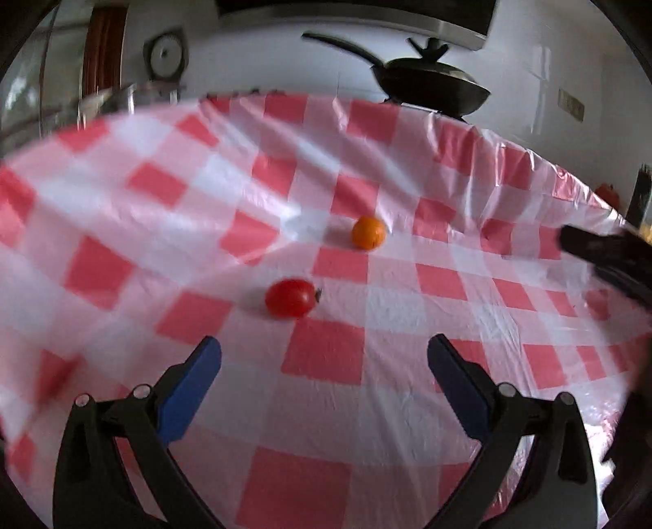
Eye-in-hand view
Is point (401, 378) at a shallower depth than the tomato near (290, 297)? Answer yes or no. yes
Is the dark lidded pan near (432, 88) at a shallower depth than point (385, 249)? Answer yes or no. no
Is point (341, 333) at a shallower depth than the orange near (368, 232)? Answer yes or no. yes
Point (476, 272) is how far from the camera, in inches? 11.0in
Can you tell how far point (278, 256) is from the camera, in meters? 0.269m
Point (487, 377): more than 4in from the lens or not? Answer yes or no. no
